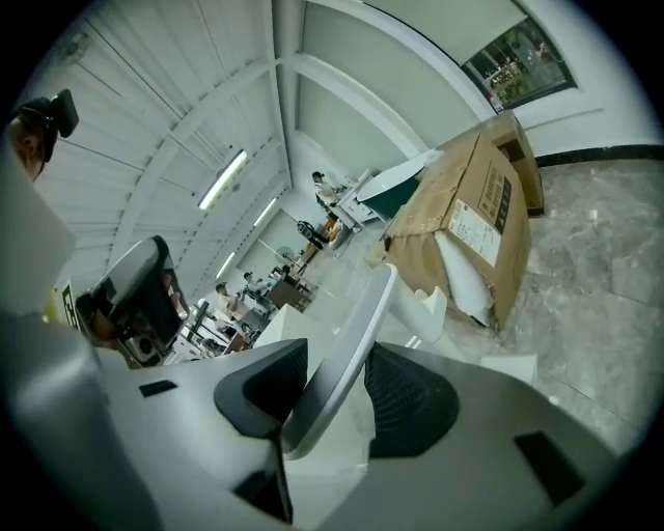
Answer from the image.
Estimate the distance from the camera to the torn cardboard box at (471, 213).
approximately 1.0 feet
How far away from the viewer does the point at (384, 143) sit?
approximately 5.8 feet
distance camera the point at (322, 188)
approximately 9.9 feet
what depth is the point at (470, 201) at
approximately 1.0 feet
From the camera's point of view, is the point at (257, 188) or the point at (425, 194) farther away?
the point at (257, 188)
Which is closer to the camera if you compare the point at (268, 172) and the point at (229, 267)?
the point at (268, 172)
